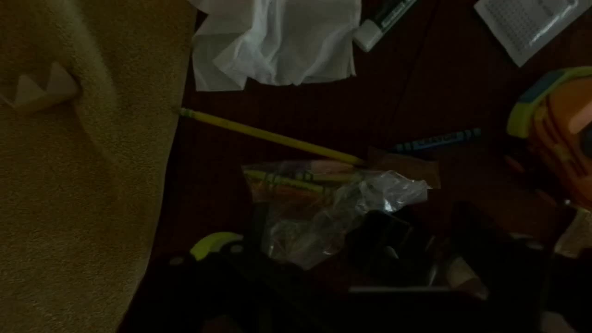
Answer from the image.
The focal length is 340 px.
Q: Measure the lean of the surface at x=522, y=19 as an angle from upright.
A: ~85°
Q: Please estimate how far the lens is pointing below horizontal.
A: ~76°
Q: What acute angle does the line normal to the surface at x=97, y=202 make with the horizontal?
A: ~86°
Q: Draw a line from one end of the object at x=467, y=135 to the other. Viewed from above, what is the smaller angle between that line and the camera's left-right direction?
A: ~11°
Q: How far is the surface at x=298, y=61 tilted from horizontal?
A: ~9°
